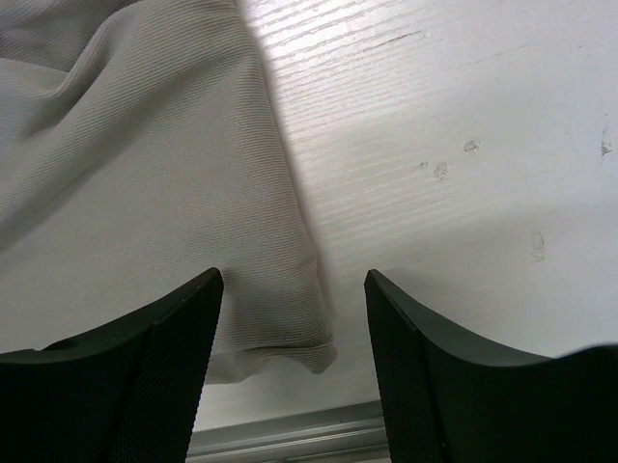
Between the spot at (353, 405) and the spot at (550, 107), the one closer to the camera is the spot at (550, 107).
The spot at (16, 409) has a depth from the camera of 0.05 m.
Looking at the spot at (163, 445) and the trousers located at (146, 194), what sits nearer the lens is the spot at (163, 445).
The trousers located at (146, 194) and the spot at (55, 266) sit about 0.06 m from each other.
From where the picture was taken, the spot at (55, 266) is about 0.18 m away.
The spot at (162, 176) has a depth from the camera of 0.17 m.
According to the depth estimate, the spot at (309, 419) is 0.19 m from the camera.
